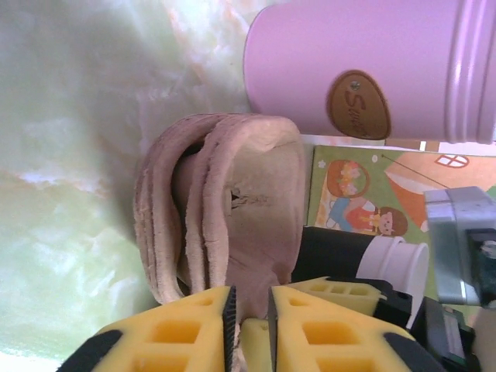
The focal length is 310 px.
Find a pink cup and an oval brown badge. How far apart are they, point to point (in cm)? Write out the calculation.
Pink cup: pixel (395, 69), depth ≈ 16.5 cm
Oval brown badge: pixel (357, 106), depth ≈ 18.9 cm
Offset across the image ≈ 1.9 cm
Depth offset = 18.9 - 16.5 = 2.4 cm
Straight-line distance = √(offset across the image² + depth offset²) = √(1.9² + 2.4²) = 3.1 cm
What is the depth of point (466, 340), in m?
0.14
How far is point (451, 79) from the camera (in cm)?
15.2
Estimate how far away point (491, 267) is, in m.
0.10
